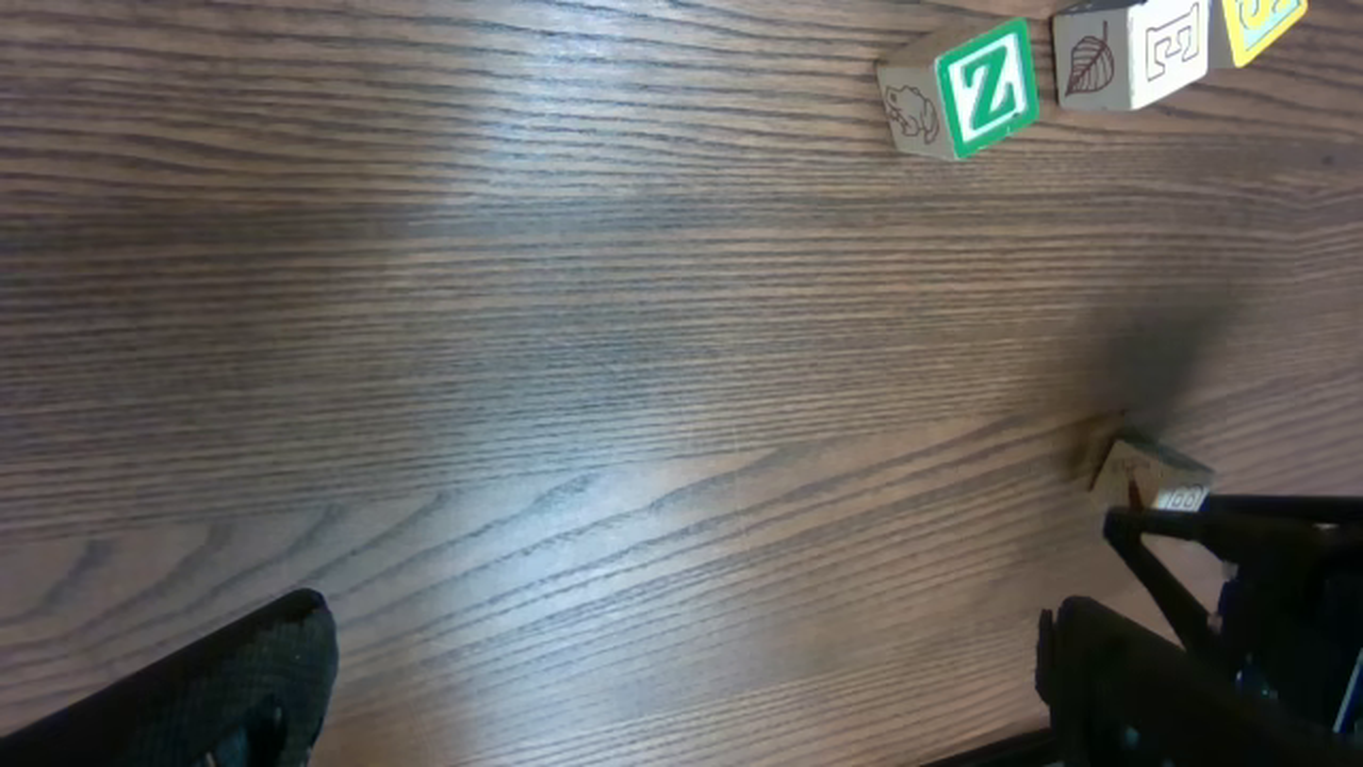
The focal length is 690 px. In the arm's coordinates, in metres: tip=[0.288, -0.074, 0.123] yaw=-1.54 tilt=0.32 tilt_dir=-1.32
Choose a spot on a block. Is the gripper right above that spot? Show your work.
Block: at (959, 82)
Spot straight below the gripper: (549, 336)
Gap right in the picture ≈ 0.113 m
Gap up in the picture ≈ 0.074 m
Picture right, in the arm's axes = (cos(yaw), sin(yaw)) = (cos(-1.54), sin(-1.54)) = (0.031, -1.000)
Picture up, in the arm's axes = (-sin(yaw), cos(yaw)) = (1.000, 0.031)
Move = gap right × picture right + gap up × picture up = 0.113 × (0.031, -1.000) + 0.074 × (1.000, 0.031) = (0.078, -0.111) m
Goal = tip + move = (0.288, -0.074) + (0.078, -0.111) = (0.366, -0.185) m
Distance to move = √(0.078² + (-0.111)²) = 0.136 m
Lined up (within 0.02 m)? 0.136 ≥ 0.02, so no
